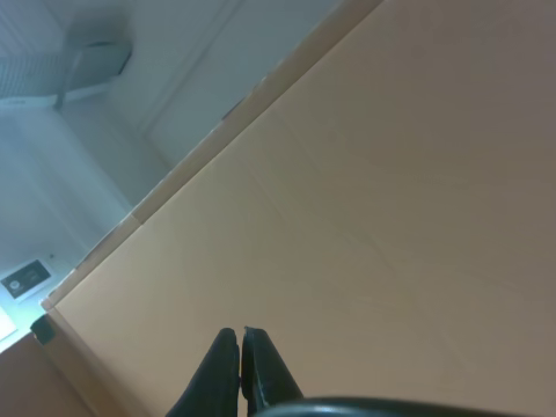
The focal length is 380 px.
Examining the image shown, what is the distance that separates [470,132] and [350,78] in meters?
0.15

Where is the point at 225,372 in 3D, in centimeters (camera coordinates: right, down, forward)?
(-1.0, 3.0, 6.8)

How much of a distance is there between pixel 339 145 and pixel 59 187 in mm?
2344

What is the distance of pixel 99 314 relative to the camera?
0.86 m

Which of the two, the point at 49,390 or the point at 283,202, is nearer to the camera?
the point at 283,202

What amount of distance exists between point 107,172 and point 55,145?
1.230 feet

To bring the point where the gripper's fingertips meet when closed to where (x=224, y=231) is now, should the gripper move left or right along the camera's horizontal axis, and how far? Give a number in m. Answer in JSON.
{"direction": "left", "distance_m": 0.084}

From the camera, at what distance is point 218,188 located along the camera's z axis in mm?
606

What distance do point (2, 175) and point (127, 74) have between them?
0.99 meters

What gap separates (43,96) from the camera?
198.9 cm

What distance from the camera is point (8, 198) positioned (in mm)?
2138

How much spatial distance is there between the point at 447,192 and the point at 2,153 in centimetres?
258.7

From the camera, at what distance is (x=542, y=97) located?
411mm

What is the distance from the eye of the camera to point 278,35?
1.89 m

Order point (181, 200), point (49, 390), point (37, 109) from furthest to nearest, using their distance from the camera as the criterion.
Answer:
1. point (37, 109)
2. point (49, 390)
3. point (181, 200)

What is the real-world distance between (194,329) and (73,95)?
204.2 cm

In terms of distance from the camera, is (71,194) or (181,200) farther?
(71,194)

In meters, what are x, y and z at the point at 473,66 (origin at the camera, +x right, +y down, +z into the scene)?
(0.210, -0.154, 0.424)

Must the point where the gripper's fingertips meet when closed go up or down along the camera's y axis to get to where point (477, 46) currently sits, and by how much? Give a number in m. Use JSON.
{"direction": "up", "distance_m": 0.207}

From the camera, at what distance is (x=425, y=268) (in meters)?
0.53

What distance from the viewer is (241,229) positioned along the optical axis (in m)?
0.62

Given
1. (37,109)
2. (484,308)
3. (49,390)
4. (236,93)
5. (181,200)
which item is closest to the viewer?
(484,308)

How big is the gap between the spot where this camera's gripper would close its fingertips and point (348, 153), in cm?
44.2

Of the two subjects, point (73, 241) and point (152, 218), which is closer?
point (152, 218)

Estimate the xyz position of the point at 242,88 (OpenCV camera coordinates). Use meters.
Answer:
(-0.199, -0.664, 2.068)

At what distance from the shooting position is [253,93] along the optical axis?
532mm

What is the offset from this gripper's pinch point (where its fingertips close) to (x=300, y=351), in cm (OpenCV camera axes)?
(4.8, 21.9, 57.8)
